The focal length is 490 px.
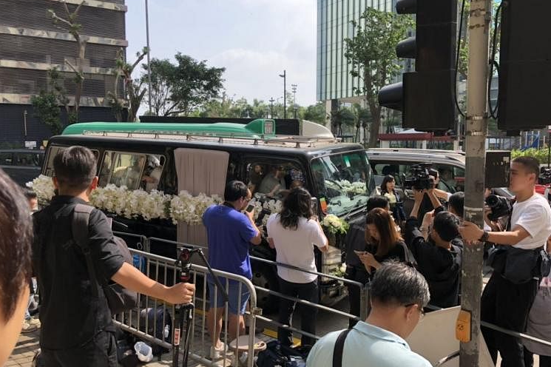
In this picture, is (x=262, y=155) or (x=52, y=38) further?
(x=52, y=38)

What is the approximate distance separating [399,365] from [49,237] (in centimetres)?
189

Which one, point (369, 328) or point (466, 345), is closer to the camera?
point (369, 328)

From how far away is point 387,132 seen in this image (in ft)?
231

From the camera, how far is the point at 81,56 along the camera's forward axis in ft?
116

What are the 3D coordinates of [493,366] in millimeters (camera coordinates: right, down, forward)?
(1497, 1256, 3370)

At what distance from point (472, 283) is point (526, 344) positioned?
120 cm

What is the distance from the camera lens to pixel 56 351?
8.56 feet

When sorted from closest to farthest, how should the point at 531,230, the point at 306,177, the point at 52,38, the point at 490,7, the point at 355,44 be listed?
the point at 490,7 < the point at 531,230 < the point at 306,177 < the point at 355,44 < the point at 52,38

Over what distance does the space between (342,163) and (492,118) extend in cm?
355

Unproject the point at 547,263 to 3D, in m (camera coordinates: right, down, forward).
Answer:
(2.08, 0.61, 3.75)

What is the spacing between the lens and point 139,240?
715 cm

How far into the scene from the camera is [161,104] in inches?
1785

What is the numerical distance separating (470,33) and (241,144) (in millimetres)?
3959

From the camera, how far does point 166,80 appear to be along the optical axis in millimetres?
44141

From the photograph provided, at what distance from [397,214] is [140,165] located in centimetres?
406

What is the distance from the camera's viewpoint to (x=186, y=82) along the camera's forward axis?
143 ft

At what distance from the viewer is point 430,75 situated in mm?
3352

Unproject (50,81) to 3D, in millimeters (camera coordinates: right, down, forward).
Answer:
(-18882, -8603, 41031)

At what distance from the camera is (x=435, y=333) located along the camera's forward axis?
3.41m

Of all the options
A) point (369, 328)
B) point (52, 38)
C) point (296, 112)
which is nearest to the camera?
point (369, 328)

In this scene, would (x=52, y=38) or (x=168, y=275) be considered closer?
(x=168, y=275)

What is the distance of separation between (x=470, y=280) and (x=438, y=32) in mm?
1687
